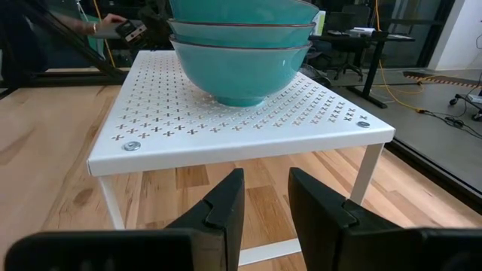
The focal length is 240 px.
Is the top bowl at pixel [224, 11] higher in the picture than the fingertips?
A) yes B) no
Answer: A
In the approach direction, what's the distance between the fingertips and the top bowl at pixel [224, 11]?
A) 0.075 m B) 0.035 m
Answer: A
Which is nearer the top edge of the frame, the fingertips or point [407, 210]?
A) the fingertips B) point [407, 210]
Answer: A
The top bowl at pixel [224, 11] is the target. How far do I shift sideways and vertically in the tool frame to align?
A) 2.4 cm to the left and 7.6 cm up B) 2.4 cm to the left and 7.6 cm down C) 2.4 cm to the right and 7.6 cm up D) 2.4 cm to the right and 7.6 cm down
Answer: A
